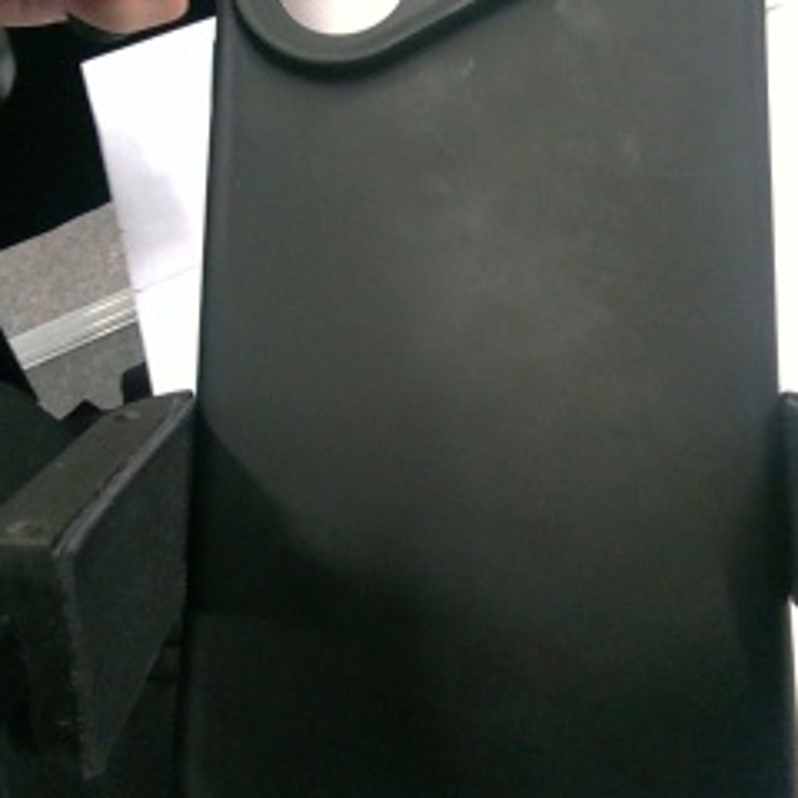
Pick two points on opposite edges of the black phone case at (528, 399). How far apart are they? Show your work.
True size ~ 6.5 cm
Opposite edges: (201, 399), (773, 399)
Apparent size = 773 - 201 = 572 px
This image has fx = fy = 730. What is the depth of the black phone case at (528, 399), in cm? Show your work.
Distance = focal length * true size / apparent size = 730 * 6.5 / 572 = 8.3 cm
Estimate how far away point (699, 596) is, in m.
0.078
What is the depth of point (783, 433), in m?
0.083
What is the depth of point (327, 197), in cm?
8.4
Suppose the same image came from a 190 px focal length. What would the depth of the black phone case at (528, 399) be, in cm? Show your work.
Distance = focal length * true size / apparent size = 190 * 6.5 / 572 = 2.2 cm
